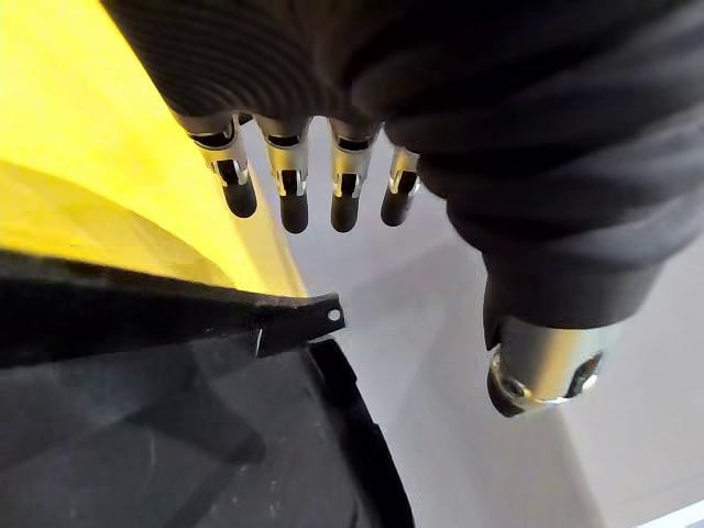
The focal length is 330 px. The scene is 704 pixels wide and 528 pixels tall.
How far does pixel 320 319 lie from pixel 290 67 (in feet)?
0.230

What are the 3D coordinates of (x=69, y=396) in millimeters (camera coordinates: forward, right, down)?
(68, -59, 25)

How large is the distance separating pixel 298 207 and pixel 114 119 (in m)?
0.098

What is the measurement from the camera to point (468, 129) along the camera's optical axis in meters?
0.051

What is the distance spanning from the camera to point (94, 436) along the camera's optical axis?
0.068 meters

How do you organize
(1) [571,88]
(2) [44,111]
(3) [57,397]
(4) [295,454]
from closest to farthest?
(1) [571,88], (3) [57,397], (4) [295,454], (2) [44,111]

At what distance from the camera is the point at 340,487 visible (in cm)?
11.1

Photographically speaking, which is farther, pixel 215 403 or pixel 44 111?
pixel 44 111

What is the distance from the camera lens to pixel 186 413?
2.79 inches

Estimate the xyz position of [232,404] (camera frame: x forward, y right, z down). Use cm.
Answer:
(8.4, -3.2, 3.2)

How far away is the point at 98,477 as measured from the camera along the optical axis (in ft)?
0.217

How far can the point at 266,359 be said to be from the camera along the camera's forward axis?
0.109 meters

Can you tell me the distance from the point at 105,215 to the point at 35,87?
0.052 metres

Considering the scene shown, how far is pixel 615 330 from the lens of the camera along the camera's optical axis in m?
0.076

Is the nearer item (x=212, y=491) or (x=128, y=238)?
(x=212, y=491)

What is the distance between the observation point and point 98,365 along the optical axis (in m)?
0.077

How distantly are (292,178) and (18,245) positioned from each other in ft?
0.310

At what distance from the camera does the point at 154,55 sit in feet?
0.218

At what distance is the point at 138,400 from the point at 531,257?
0.078 meters

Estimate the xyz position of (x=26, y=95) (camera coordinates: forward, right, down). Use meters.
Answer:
(0.123, -0.123, -0.067)

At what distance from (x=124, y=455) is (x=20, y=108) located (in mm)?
142

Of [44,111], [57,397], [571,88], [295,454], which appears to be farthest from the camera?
[44,111]

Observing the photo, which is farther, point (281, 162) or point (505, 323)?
point (281, 162)
